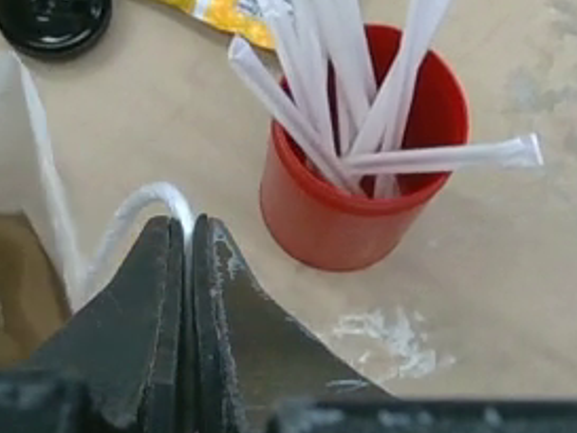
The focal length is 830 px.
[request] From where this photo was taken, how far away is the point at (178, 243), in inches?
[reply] Close to 5.0 inches.
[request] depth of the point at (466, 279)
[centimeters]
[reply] Roughly 58.8 centimeters from the viewpoint.
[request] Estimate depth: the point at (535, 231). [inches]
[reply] 23.7 inches from the camera.
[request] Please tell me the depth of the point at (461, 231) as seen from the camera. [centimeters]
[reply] It's roughly 59.8 centimeters from the lens.
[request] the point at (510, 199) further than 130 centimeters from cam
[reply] No.
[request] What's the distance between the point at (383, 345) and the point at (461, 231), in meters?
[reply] Around 0.099 meters, point to point.
